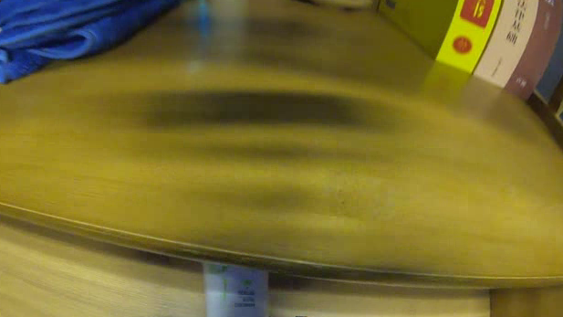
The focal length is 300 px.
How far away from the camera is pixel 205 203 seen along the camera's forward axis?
0.08 metres

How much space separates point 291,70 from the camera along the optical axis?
0.15 metres

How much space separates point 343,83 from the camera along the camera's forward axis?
0.15 m

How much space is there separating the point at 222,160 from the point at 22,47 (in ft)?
0.51

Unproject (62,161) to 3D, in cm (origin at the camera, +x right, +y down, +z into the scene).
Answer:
(-7.9, -0.3, 8.9)

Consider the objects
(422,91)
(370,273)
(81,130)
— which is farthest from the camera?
(422,91)

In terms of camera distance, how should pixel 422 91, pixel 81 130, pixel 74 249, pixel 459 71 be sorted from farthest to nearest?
1. pixel 459 71
2. pixel 74 249
3. pixel 422 91
4. pixel 81 130

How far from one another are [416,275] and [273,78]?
112 millimetres

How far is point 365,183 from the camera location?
98 millimetres

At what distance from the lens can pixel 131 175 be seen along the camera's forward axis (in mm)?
88

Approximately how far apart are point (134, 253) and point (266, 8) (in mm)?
261

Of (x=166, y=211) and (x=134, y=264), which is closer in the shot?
(x=166, y=211)

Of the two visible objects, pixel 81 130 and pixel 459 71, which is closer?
pixel 81 130

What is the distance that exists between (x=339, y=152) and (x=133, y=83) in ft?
0.33

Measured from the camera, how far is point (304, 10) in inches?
9.85

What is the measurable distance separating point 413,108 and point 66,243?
260mm

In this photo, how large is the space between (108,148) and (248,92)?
0.210 ft

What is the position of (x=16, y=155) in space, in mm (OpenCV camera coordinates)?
(-107, -8, 88)

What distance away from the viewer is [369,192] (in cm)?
9.6

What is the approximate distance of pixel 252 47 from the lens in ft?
0.54

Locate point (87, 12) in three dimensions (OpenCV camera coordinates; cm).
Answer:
(-10.0, -10.3, 12.3)

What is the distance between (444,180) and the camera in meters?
0.11
